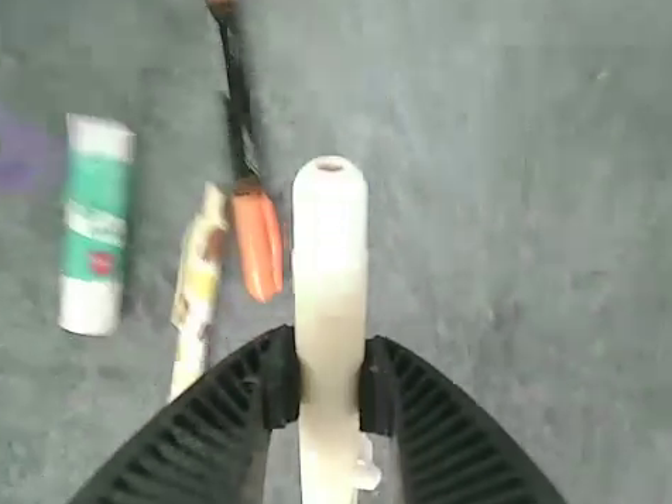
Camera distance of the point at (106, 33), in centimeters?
25.5 cm
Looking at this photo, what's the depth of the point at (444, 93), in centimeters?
25.3 cm
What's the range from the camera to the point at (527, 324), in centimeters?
26.5 cm
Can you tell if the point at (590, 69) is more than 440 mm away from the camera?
No
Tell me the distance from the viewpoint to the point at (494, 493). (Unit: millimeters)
87 mm
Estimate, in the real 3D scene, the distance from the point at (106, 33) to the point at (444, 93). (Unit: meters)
0.134 m
